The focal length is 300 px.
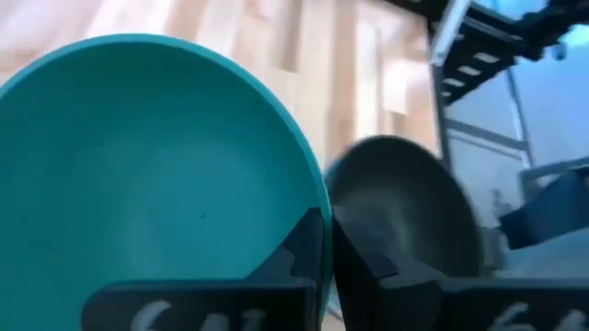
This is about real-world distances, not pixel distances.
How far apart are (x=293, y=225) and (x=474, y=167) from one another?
191.1 cm

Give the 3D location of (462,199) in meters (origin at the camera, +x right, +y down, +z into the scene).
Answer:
(0.174, 0.033, 0.312)

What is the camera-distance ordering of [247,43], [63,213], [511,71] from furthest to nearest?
[511,71]
[247,43]
[63,213]

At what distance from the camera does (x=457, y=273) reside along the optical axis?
30.4 centimetres

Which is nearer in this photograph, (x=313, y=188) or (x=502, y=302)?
(x=502, y=302)

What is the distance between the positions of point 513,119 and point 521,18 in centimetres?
175.2

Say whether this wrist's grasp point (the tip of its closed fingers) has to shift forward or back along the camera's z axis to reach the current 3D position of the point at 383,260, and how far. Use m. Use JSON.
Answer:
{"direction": "back", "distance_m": 0.044}

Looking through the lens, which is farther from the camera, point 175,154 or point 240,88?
point 175,154

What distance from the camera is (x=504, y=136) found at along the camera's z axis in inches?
75.79

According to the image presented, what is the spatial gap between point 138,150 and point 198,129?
3.1 centimetres

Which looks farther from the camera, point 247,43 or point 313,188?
point 247,43

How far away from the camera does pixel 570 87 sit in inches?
94.83

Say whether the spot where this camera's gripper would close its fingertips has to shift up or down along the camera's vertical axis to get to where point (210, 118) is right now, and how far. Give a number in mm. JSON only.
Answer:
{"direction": "up", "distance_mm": 41}

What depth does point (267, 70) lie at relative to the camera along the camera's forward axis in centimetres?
39.0

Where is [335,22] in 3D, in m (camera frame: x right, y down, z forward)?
(0.060, -0.231, 0.467)

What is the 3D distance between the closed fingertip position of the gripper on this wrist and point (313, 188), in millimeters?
13

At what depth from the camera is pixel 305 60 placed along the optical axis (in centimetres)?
41.8

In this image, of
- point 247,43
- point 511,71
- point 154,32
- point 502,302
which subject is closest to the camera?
point 502,302

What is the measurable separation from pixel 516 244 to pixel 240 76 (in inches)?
51.77

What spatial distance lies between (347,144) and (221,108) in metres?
0.282

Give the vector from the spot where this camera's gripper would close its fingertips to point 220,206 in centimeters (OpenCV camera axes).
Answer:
(-4.6, -0.1, 3.1)

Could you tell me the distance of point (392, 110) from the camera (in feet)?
1.436

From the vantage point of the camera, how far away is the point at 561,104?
89.71 inches

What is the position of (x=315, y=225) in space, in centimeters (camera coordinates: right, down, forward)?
(0.5, 1.7, 8.7)

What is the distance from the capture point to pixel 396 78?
466 mm

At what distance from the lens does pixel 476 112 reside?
1.915 metres

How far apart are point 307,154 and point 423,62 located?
489 millimetres
